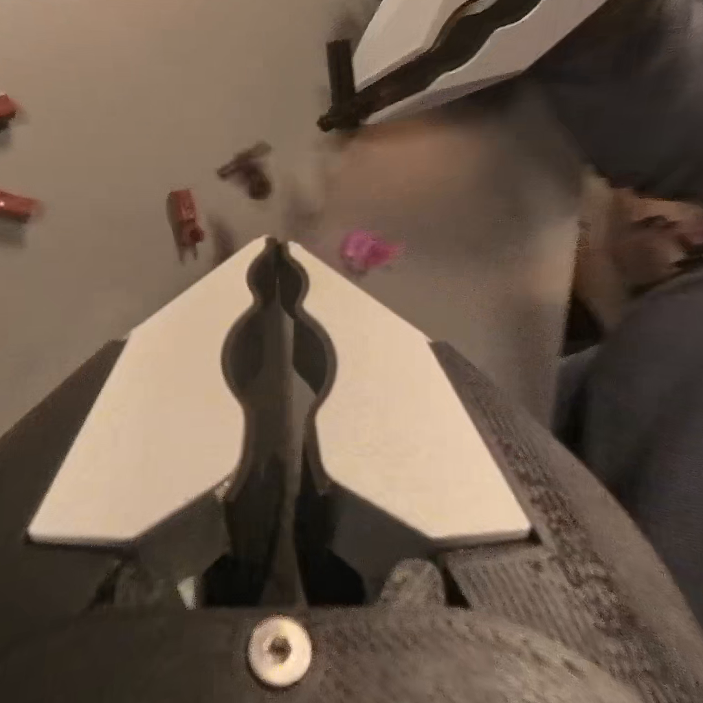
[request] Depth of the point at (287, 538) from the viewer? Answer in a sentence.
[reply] The estimated depth of the point at (287, 538) from the camera is 15.1 centimetres.
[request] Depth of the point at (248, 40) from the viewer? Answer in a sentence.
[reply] The estimated depth of the point at (248, 40) from the camera is 15.2 centimetres.
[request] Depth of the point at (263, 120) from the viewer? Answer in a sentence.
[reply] The estimated depth of the point at (263, 120) from the camera is 15.4 centimetres.
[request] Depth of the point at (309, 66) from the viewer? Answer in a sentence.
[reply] The estimated depth of the point at (309, 66) from the camera is 17.2 centimetres.
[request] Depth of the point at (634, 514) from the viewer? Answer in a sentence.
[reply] The estimated depth of the point at (634, 514) from the camera is 28.5 centimetres.
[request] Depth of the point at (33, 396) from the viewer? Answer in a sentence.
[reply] The estimated depth of the point at (33, 396) from the camera is 10.1 centimetres.
